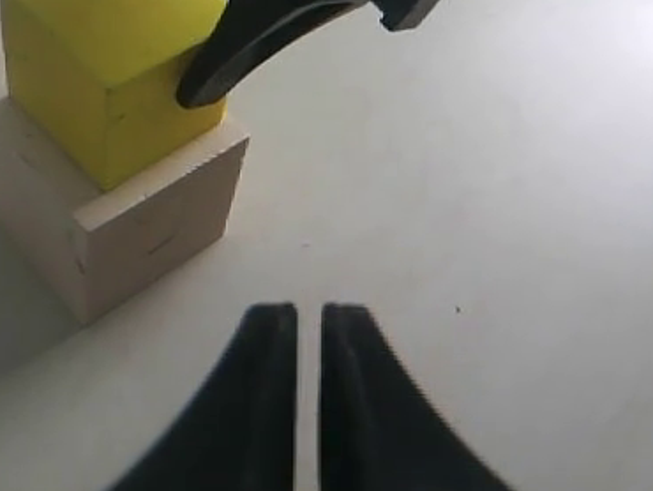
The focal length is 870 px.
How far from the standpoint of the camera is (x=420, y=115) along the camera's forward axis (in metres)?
0.488

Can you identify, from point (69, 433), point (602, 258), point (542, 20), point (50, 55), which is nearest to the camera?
point (50, 55)

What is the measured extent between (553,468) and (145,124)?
233mm

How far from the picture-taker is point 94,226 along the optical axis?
12.32 inches

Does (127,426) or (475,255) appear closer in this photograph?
(127,426)

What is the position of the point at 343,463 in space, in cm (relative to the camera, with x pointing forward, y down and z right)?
(9.3, 2.2, 0.2)

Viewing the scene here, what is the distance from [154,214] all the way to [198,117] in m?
0.043

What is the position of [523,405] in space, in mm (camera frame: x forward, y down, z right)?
(410, 71, 89)

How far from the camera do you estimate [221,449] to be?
82 mm

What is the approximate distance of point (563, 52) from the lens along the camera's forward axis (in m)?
0.544

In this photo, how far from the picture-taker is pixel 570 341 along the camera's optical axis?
0.433m

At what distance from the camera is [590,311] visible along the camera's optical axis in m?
0.445

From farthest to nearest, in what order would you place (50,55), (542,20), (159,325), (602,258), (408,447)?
(542,20) > (602,258) > (159,325) > (50,55) > (408,447)

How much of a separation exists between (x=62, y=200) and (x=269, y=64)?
0.197 metres

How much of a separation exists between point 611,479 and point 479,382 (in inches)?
2.68

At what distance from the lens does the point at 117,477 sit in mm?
352

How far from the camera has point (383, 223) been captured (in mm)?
444

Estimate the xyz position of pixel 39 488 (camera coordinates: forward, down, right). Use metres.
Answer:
(0.343, 0.091, -0.109)

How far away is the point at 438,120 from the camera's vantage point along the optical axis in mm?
489

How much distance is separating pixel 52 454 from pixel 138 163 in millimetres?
120

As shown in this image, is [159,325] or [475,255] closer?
[159,325]

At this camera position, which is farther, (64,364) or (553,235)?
(553,235)
